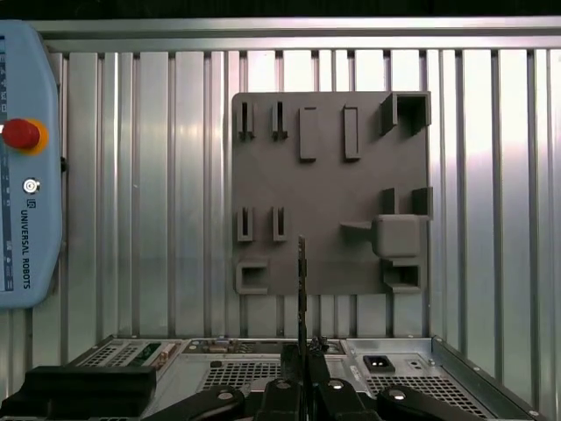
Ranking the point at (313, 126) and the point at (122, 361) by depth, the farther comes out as the point at (313, 126).
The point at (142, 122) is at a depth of 379 millimetres.
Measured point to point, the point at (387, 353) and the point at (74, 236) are 359 millimetres apart.
